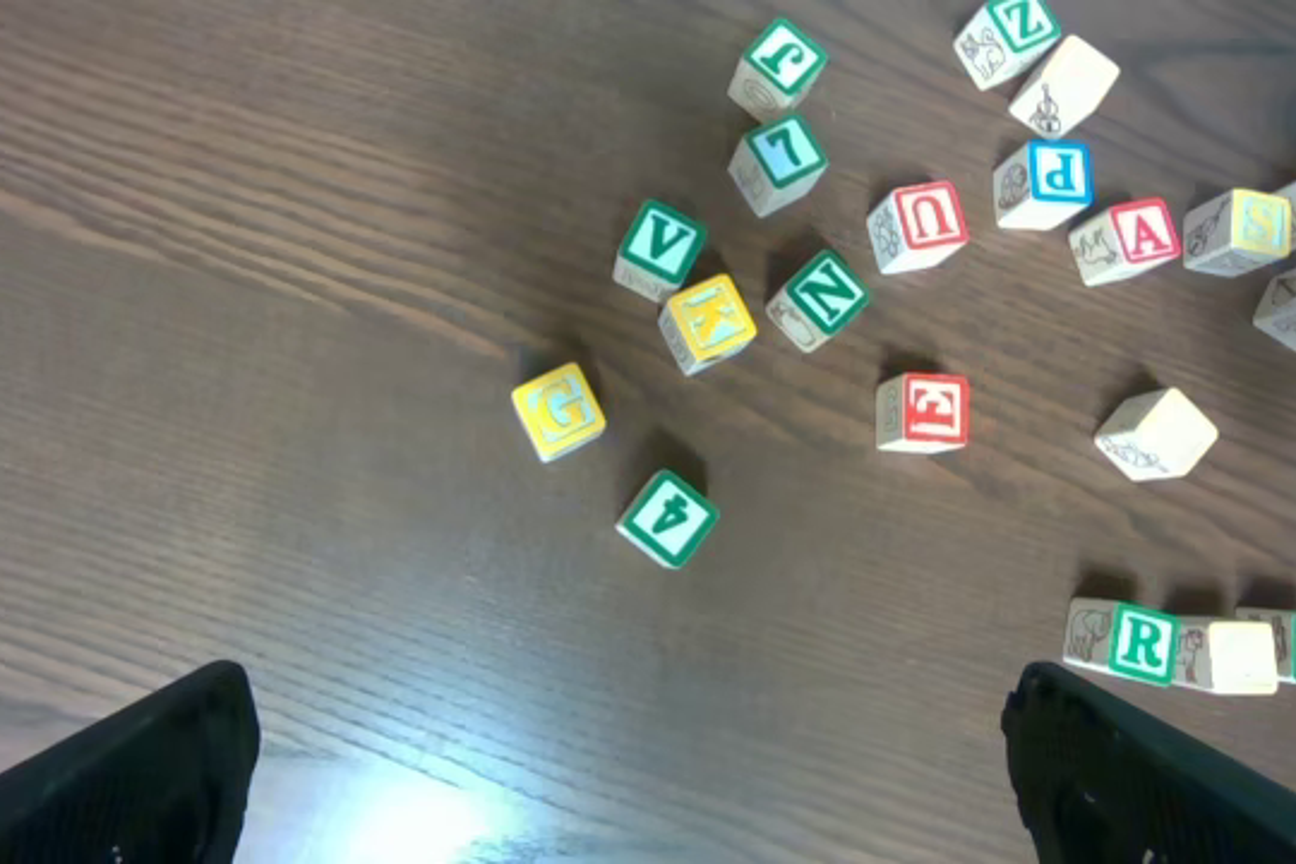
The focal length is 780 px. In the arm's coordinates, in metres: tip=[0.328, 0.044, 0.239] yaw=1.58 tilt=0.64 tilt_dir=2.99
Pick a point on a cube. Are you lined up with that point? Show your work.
Cube: at (1155, 435)
Spot straight below the gripper: (554, 609)
Offset right in the image ≈ 0.263 m
Offset up in the image ≈ 0.078 m
Image right, in the arm's axes = (cos(yaw), sin(yaw)) = (cos(1.58), sin(1.58)) = (-0.009, 1.000)
Image up, in the arm's axes = (-sin(yaw), cos(yaw)) = (-1.000, -0.009)
Move = offset right · image right + offset up · image up = 0.263 · (-0.009, 1.000) + 0.078 · (-1.000, -0.009) = (-0.080, 0.262) m
Target = tip + move = (0.328, 0.044) + (-0.080, 0.262) = (0.248, 0.306) m
Distance to move = √((-0.080)² + 0.262²) = 0.274 m
Lined up (within 0.02 m)? 0.274 ≥ 0.02, so no
